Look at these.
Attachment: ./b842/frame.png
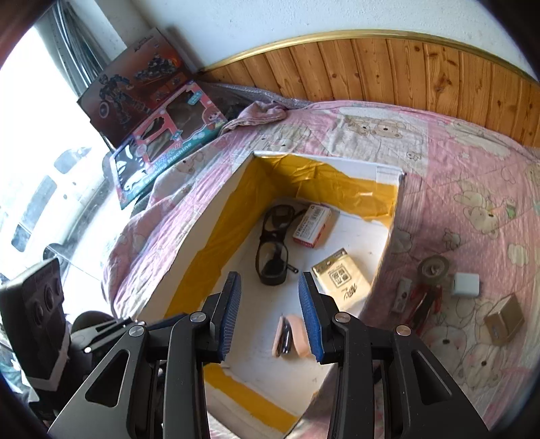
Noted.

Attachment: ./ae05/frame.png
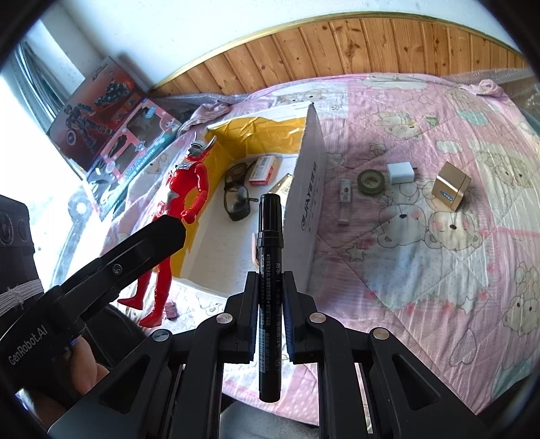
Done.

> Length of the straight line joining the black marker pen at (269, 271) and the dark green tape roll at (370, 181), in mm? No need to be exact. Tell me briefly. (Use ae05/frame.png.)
About 276 millimetres.
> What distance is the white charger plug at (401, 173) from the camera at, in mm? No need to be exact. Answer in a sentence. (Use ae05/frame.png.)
The camera is 277 millimetres from the white charger plug at (401, 173).
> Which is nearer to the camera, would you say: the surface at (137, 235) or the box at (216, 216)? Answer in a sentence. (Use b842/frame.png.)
That's the box at (216, 216).
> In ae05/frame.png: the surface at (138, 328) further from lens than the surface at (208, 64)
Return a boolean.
false
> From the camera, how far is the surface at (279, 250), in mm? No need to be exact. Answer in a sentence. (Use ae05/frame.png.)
It's 121 millimetres away.
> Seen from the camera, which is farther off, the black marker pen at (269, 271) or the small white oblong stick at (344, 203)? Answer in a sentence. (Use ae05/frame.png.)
The small white oblong stick is the farther one.
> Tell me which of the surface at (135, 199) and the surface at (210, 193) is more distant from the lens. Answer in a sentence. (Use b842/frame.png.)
I'd go with the surface at (135, 199).
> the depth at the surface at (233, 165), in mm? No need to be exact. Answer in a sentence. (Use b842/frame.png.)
It's about 538 millimetres away.
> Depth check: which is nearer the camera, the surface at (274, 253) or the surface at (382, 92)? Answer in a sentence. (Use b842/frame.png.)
That would be the surface at (274, 253).
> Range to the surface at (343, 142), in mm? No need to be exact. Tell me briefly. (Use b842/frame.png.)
426 millimetres or so.
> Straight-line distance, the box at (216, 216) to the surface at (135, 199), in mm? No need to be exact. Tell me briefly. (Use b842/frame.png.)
About 485 millimetres.
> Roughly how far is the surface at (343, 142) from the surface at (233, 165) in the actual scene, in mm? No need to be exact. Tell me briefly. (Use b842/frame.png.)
Around 290 millimetres.
